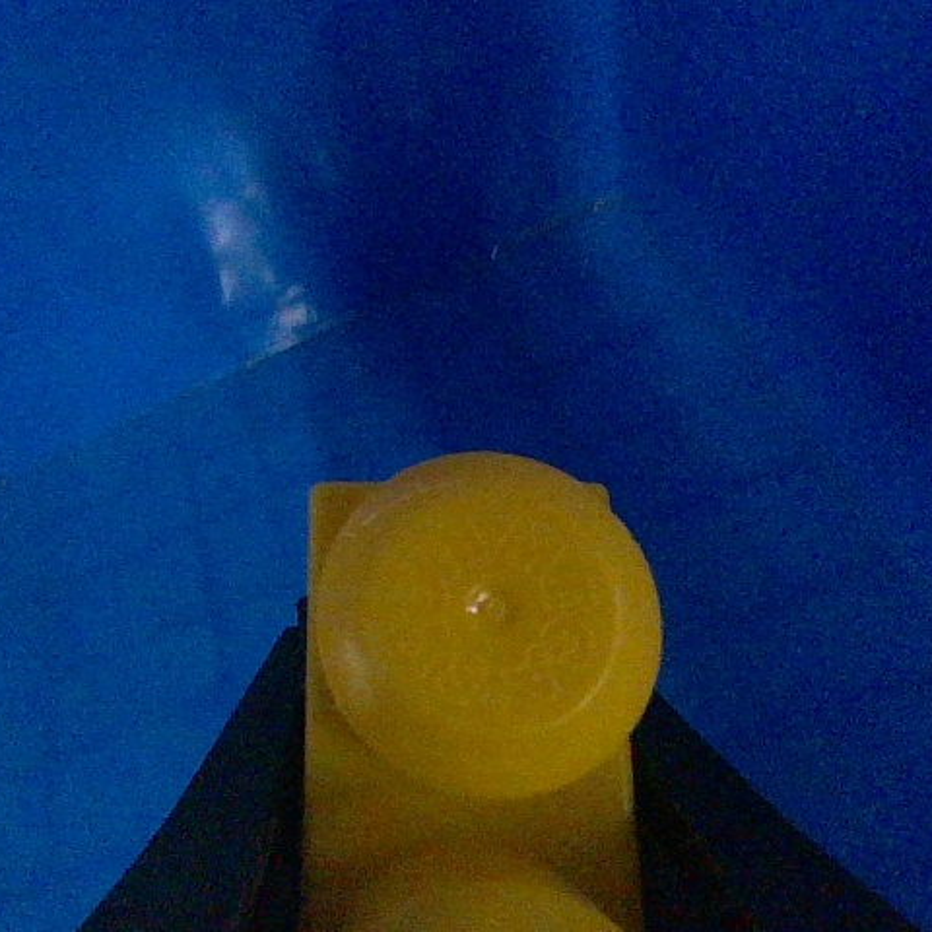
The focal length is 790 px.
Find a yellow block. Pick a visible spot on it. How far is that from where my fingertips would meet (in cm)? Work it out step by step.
Where the fingertips would meet: pixel (431, 662), depth ≈ 10.0 cm
Yellow block: pixel (488, 630), depth ≈ 6.6 cm
Forward = object depth - fingertip depth = 6.6 - 10.0 = -3.4 cm
Right of the fingertips ≈ 0.2 cm
Down from the fingertips ≈ -1.0 cm
Straight-line distance = √(forward² + right² + down²) = √((-3.4)² + 0.2² + (-1.0)²) = 3.5 cm
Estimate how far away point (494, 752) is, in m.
0.065
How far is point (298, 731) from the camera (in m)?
0.075
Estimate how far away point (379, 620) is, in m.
0.067
